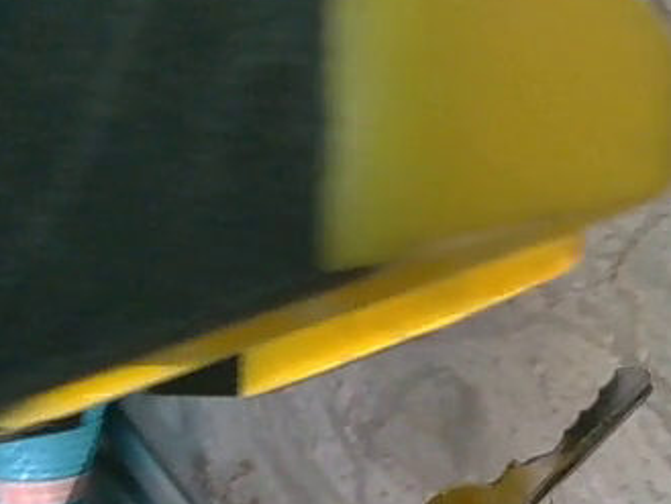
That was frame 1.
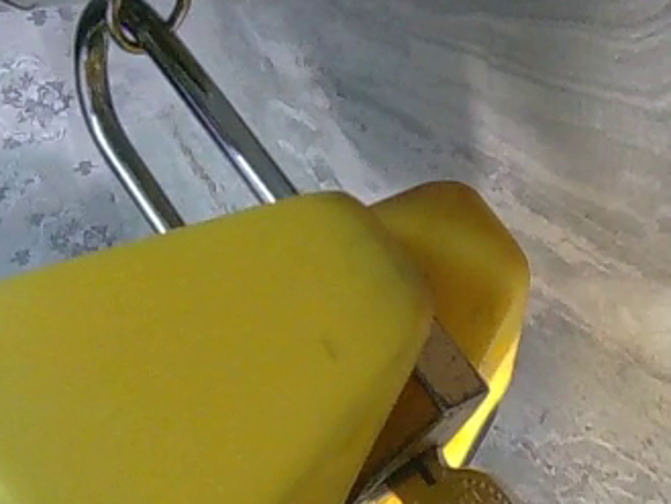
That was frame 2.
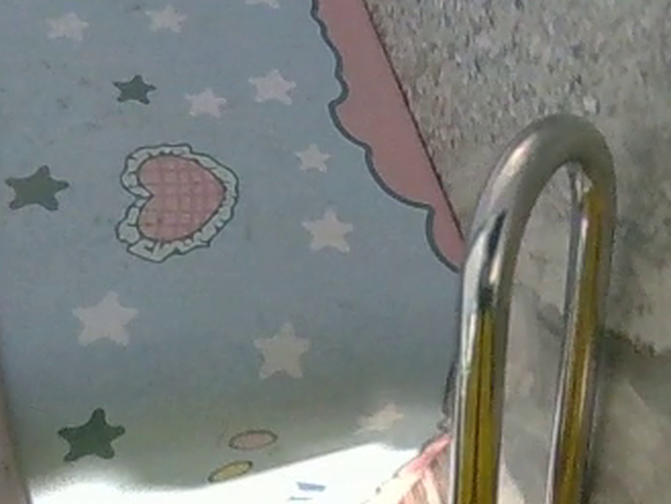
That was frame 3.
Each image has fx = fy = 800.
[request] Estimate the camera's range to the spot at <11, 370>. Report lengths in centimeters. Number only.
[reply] 8.9
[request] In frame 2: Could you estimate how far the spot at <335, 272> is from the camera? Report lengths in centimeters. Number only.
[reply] 6.9
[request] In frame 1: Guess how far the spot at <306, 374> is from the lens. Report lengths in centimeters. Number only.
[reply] 13.4
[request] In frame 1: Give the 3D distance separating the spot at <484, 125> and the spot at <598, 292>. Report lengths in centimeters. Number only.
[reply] 11.8
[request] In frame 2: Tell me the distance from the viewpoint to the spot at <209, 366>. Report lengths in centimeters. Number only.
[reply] 6.3
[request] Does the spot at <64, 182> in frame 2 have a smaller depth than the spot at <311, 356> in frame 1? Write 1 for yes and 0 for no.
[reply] 0
